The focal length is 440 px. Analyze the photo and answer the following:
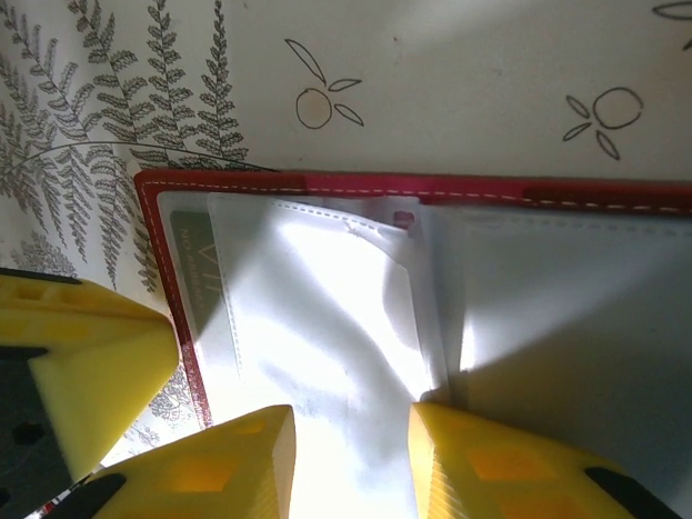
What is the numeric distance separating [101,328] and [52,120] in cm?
7.5

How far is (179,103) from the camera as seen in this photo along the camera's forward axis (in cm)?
10.6

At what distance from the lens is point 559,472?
0.062 m

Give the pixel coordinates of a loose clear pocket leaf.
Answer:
(323, 293)

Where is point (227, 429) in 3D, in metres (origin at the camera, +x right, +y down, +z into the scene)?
(-0.021, 0.031, 0.078)

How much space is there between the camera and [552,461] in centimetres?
6.5

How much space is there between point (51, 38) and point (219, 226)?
0.257ft

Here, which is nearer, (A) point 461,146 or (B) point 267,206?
(A) point 461,146

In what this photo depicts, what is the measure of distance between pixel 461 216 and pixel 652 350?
1.43 inches

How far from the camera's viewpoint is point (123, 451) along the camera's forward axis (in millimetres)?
220

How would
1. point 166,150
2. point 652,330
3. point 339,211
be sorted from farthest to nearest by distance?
point 166,150 → point 339,211 → point 652,330

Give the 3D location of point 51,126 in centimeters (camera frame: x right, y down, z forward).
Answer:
(-9.7, -4.4, 14.2)

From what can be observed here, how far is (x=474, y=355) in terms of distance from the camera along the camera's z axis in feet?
0.273

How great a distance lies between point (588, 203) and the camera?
2.57 inches

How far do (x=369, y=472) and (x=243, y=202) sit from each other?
0.077 m

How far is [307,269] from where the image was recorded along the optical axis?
98mm

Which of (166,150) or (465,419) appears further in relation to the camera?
(166,150)

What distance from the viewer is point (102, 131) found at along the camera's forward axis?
0.128 m
